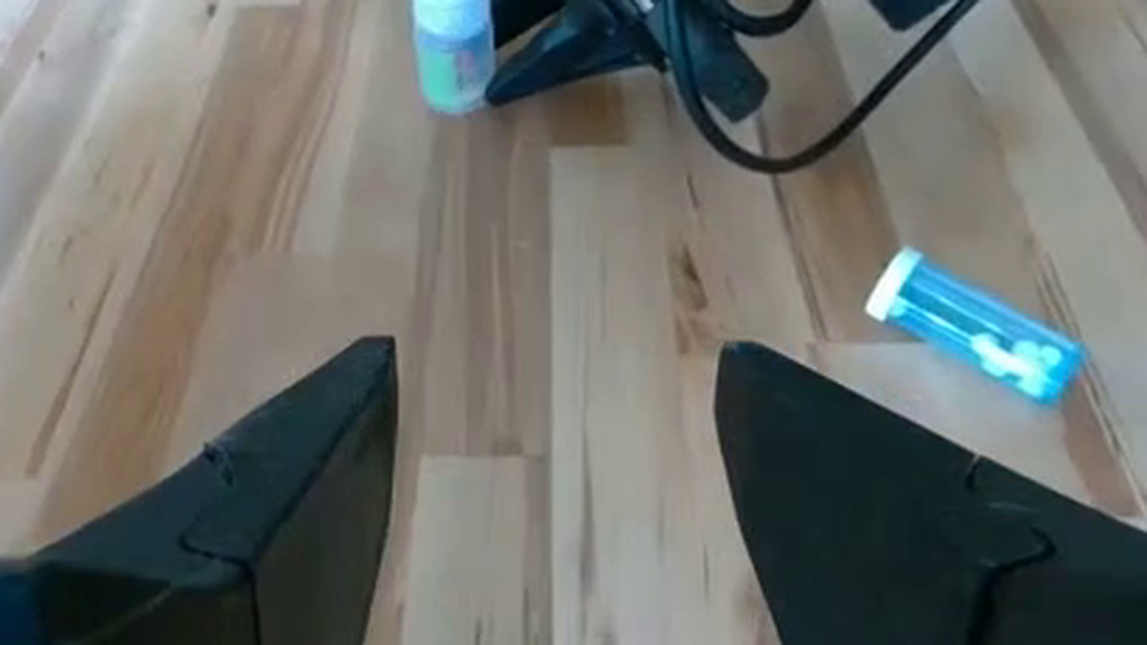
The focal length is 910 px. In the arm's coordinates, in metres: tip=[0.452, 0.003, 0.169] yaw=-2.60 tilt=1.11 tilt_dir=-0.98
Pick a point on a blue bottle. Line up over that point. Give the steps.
Blue bottle: pixel (924, 301)
Going straight down, the gripper lands: below the picture
Error right in the picture ~ 0.119 m
Error up in the picture ~ 0.127 m
Picture right, in the arm's axes = (cos(yaw), sin(yaw)) = (cos(-2.60), sin(-2.60)) = (-0.857, -0.516)
Picture up, in the arm's axes = (-sin(yaw), cos(yaw)) = (0.516, -0.857)
Move = error right * picture right + error up * picture up = 0.119 * (-0.857, -0.516) + 0.127 * (0.516, -0.857) = (-0.036, -0.170) m
Goal = tip + move = (0.452, 0.003) + (-0.036, -0.170) = (0.416, -0.167) m
Length of the move = sqrt((-0.036)**2 + (-0.170)**2) = 0.174 m
Lined up before the move (within 0.02 m)? 0.174 >= 0.02, so no
